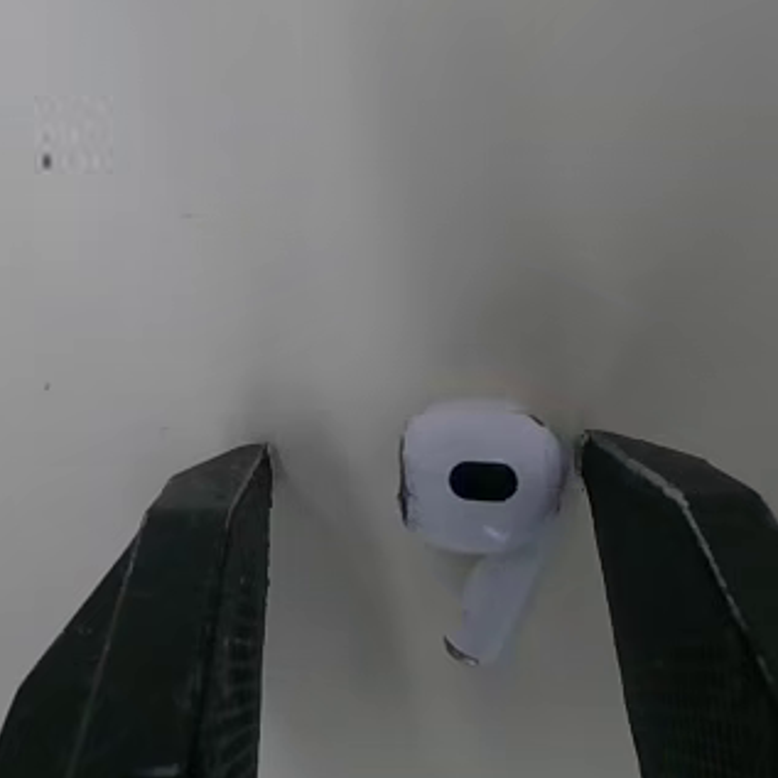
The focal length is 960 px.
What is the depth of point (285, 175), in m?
0.092
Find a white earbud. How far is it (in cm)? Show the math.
Position in the image: (482, 467)
Endpoints: (418, 532), (553, 532)
Apparent span = 553 - 418 = 135 px
Real span ~ 1.4 cm
Depth = focal length * real span / apparent span = 960 * 1.4 / 135 = 10.0 cm
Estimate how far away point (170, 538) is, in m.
0.076
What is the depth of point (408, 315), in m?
0.096
